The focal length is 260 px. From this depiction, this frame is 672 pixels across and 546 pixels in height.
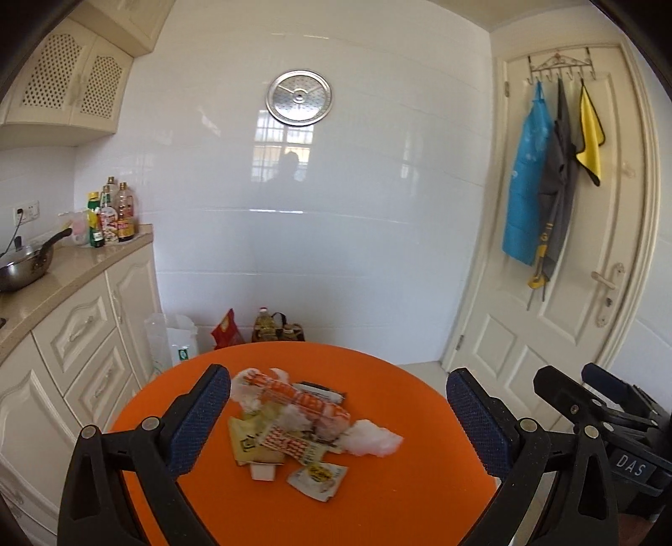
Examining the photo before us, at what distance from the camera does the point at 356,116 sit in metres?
0.975

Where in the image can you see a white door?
(567, 252)

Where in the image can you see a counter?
[63,269]

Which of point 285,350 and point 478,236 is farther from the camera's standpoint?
point 478,236

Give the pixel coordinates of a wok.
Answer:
(23, 269)

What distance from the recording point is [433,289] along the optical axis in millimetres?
1335

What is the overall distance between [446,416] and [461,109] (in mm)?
1306

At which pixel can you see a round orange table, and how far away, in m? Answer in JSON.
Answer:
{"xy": [399, 496], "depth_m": 0.224}

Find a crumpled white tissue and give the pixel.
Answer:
(372, 437)

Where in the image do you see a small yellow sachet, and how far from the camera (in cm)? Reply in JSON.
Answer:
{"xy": [318, 477], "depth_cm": 25.4}

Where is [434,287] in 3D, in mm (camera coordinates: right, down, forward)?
(534, 9, 1331)

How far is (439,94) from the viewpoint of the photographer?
0.931 m

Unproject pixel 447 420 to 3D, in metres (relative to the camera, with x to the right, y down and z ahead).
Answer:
(0.168, 0.201, 0.327)

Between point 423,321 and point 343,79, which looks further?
point 423,321

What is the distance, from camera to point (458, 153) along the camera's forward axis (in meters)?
1.055

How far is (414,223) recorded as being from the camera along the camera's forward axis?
119.1cm

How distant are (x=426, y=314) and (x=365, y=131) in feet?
3.273

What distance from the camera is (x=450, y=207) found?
1166mm

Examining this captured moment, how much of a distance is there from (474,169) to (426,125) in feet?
1.084

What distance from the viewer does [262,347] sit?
0.504 metres

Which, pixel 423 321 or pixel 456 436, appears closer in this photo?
pixel 456 436

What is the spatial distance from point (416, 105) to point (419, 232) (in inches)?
24.65

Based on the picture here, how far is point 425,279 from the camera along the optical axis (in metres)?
1.309
